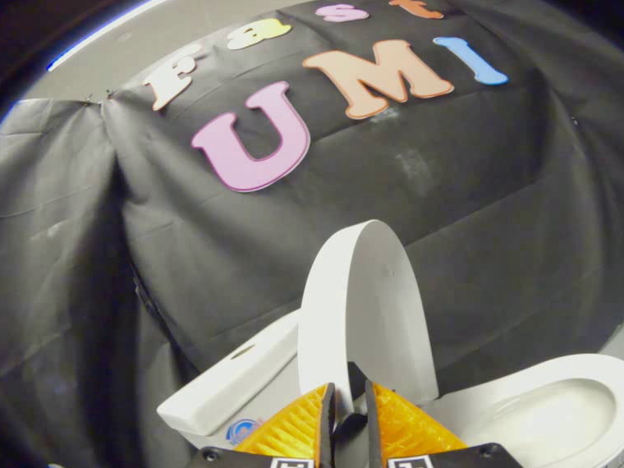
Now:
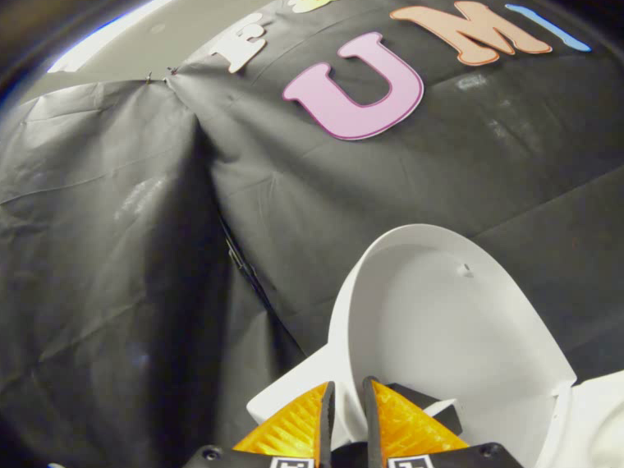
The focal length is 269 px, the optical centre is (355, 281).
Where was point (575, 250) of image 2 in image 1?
[438, 284]
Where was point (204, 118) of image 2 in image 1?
[122, 155]
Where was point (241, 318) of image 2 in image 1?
[148, 348]
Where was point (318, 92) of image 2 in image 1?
[220, 143]
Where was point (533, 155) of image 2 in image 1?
[401, 204]
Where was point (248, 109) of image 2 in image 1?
[161, 151]
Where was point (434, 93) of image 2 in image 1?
[319, 147]
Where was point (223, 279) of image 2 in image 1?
[131, 314]
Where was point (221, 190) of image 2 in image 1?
[130, 231]
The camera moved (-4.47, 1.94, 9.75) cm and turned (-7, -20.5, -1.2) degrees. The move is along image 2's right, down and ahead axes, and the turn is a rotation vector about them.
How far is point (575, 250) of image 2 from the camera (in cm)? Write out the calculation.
In image 1: (438, 284)
Lens distortion: too large to triangulate
Estimated depth: about 41.1 cm
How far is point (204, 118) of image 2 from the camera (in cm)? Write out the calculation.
In image 1: (122, 155)
Lens distortion: too large to triangulate
Estimated depth: about 55.5 cm
